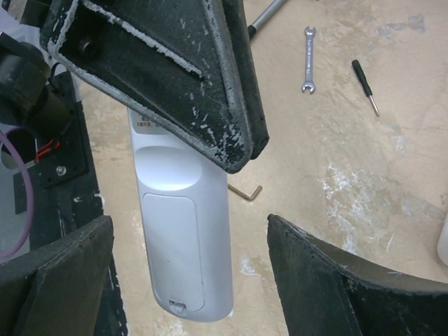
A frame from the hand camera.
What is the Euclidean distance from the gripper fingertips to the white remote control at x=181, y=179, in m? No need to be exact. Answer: 0.03 m.
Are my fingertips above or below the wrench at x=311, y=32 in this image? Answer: Below.
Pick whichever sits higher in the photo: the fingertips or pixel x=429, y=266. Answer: The fingertips.
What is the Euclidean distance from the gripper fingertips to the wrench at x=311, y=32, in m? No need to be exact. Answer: 0.38 m.
